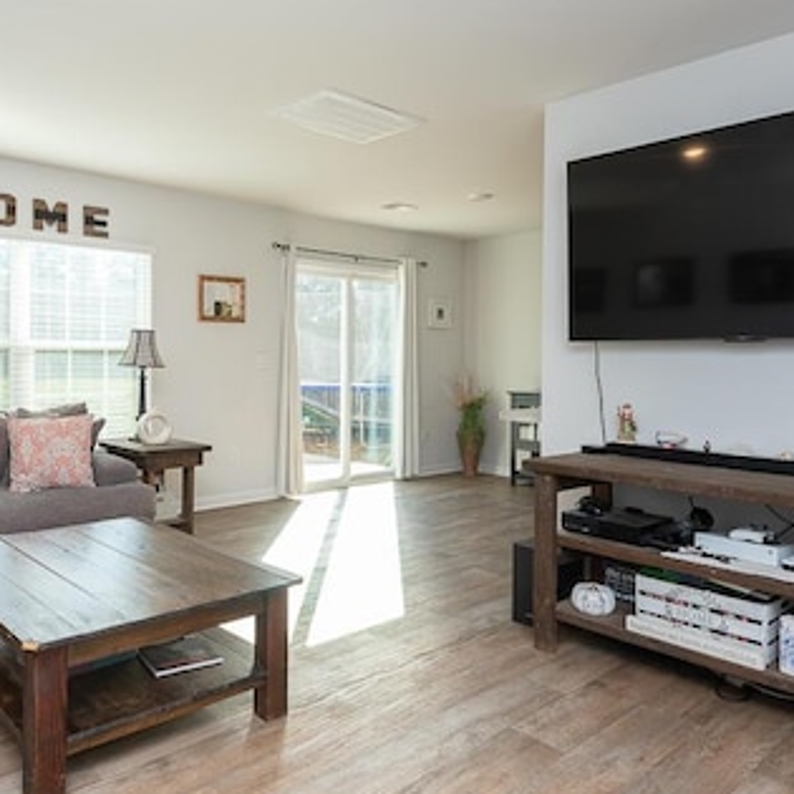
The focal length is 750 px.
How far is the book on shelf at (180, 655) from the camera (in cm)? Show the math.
Edge pixels: (143, 667), (215, 649)
Real size ≈ 24.0 cm
Apparent size = √((215 - 143)² + (667 - 649)²) = 74 px
Depth = focal length · real size / apparent size = 750 · 24.0 / 74 = 243.2 cm
